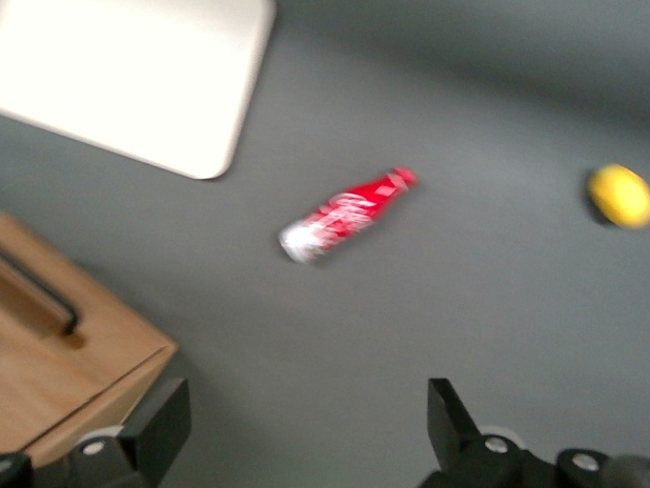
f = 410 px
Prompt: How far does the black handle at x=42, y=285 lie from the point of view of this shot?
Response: The black handle at x=42, y=285 sits about 50.1 cm away.

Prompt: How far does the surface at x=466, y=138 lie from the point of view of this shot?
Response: The surface at x=466, y=138 sits about 55.0 cm away.

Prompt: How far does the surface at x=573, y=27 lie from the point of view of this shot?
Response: The surface at x=573, y=27 sits about 52.0 cm away.

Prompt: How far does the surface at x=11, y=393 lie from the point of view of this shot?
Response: The surface at x=11, y=393 sits about 39.5 cm away.

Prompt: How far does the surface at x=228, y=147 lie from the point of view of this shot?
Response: The surface at x=228, y=147 sits about 57.5 cm away.

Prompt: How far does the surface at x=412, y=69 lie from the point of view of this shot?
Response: The surface at x=412, y=69 sits about 54.2 cm away.

